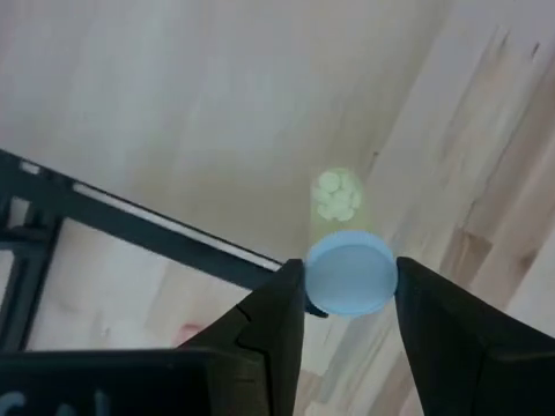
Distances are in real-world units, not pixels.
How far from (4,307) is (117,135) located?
270 millimetres

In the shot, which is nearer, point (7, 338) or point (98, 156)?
point (98, 156)

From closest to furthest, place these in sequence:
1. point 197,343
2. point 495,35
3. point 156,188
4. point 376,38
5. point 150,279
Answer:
point 197,343
point 376,38
point 156,188
point 495,35
point 150,279

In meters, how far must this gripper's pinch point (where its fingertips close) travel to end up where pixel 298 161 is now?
0.075

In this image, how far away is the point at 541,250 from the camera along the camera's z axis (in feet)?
1.036

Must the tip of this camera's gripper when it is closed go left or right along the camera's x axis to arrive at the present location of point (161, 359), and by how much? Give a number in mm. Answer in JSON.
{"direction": "left", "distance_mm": 32}

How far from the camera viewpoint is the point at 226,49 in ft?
0.531

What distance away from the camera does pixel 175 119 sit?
170 millimetres

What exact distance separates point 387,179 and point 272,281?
24.7 centimetres

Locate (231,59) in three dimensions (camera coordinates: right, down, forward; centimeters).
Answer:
(-1.9, -6.3, 16.3)

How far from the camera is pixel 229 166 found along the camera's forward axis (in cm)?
17.2

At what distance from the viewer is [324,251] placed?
0.099 m

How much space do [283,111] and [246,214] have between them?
0.050m

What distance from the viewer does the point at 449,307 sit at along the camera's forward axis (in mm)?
70

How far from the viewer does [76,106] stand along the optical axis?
0.564ft

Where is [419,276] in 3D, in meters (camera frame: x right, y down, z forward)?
(0.034, 0.017, 0.088)

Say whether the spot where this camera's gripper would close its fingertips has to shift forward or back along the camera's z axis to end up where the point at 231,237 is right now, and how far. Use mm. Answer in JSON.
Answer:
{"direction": "forward", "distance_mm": 71}

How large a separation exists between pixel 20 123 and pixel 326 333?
0.281 metres

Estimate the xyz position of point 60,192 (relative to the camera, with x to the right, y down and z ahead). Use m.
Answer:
(-0.080, -0.006, 0.147)

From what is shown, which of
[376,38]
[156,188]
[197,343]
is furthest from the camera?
[156,188]

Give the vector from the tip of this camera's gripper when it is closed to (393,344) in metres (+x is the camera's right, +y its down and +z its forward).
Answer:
(0.090, 0.110, 0.238)

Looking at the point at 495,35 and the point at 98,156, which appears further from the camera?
the point at 495,35

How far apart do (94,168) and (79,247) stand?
200 mm

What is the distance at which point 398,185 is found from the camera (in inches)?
12.36

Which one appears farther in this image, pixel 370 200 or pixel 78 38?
pixel 370 200

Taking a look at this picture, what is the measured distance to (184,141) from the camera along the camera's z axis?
0.562 feet

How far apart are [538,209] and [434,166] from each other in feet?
0.339
